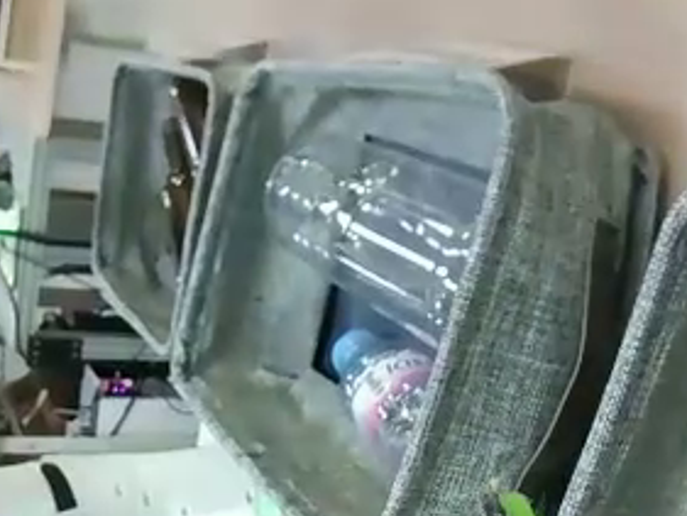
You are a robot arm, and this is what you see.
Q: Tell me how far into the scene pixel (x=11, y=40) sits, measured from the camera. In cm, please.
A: about 206.9 centimeters
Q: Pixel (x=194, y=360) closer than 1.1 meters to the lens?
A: yes
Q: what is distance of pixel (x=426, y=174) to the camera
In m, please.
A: about 0.529 meters
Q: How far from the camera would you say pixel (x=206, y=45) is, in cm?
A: about 84.8 centimeters
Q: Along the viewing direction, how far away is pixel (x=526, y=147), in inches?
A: about 13.5 inches
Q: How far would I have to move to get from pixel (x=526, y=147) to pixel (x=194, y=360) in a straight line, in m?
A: about 0.319 meters
